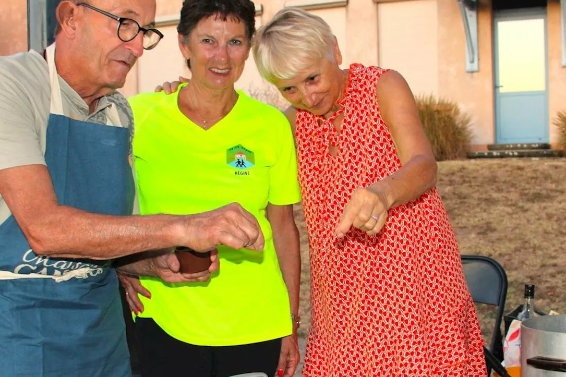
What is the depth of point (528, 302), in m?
3.545
